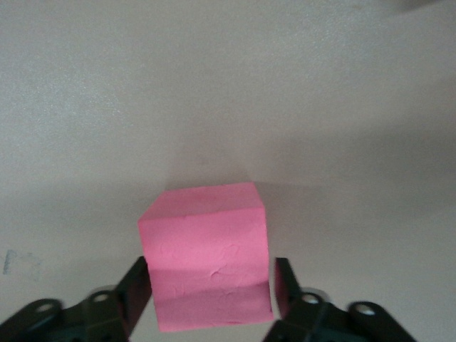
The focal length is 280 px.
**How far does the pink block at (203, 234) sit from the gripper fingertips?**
5.1 cm

